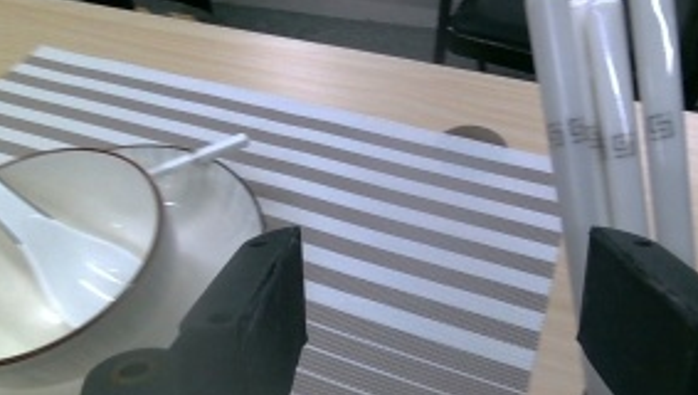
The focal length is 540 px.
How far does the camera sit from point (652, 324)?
2.86 inches

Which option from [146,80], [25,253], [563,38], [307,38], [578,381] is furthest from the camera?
[307,38]

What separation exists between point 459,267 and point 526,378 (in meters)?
0.072

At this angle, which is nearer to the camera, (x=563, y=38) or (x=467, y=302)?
(x=563, y=38)

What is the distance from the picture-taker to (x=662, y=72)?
100mm

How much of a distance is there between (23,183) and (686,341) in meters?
0.298

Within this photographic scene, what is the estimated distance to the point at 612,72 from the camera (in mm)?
107

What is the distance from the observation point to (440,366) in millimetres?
259

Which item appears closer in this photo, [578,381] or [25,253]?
[578,381]

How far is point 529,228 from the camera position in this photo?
0.309m

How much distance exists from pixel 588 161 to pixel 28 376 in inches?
8.65

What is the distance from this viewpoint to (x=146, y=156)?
0.337 metres

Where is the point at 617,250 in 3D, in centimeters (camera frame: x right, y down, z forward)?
(4.3, 0.8, 8.1)

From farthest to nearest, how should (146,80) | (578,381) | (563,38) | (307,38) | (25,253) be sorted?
1. (307,38)
2. (146,80)
3. (25,253)
4. (578,381)
5. (563,38)

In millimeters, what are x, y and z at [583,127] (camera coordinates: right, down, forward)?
(50, -15, 110)

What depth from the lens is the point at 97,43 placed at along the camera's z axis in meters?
0.491

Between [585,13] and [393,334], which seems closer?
[585,13]

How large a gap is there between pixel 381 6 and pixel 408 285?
1.587m

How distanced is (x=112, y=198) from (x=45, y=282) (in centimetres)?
5.0

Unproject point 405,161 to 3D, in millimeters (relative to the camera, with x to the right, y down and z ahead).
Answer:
(38, -23, 356)

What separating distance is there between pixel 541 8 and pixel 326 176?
0.253m

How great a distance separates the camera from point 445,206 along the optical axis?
326mm

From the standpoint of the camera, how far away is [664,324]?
7.0 cm
